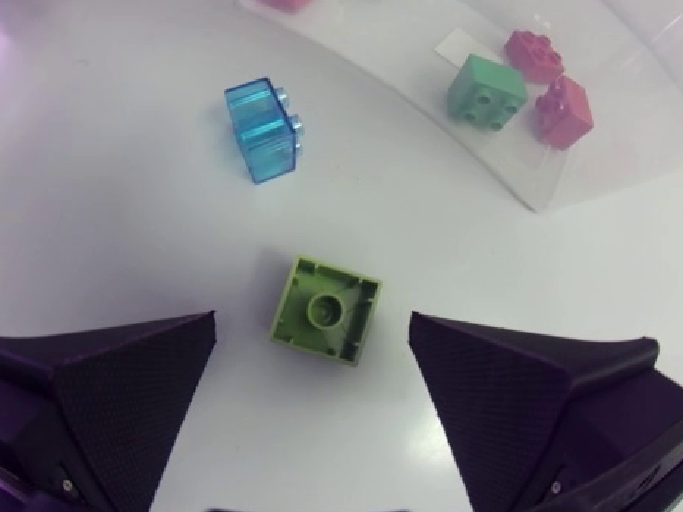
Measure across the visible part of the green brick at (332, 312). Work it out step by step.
True span ~ 3.1 cm
Endpoints: (282, 297), (368, 323)
Apparent span = sqrt((368 - 282)**2 + (323 - 297)**2) = 90 px
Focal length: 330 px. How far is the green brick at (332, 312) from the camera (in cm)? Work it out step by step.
Distance = focal length * true span / apparent span = 330 * 3.1 / 90 = 11.4 cm
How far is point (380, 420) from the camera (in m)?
0.121
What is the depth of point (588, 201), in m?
0.156
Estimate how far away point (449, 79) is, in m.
0.167
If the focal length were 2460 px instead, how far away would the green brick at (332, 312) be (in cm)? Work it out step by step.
Distance = focal length * true span / apparent span = 2460 * 3.1 / 90 = 84.7 cm
